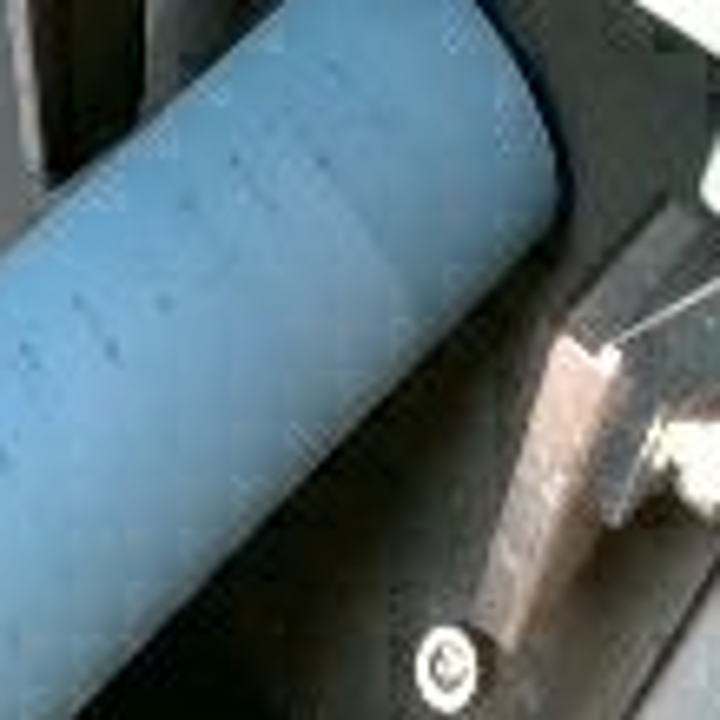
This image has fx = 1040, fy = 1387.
what depth is point 95,326 at
In centimeters, please. Just the number.
12.2
What's the depth to point 657,142? In centimeters, please. Just the number.
13.8
Let me know the depth of point 465,564. In centimeters, please. Just the number.
16.1
Between point 604,571 and point 161,194, which is nearer the lens?
point 161,194
What's the depth to point 3,42? In centimeters, please. Just the number.
22.2
Depth of point 412,293 from the viewer? In centimeters, please. Just the number.
13.6
Estimate the real-world distance between point 657,142 and point 161,194. In centimeters, please. Just the number.
6.2
Distance between point 465,564 and point 95,326 please
In centimeters, please. Just the number.
6.7
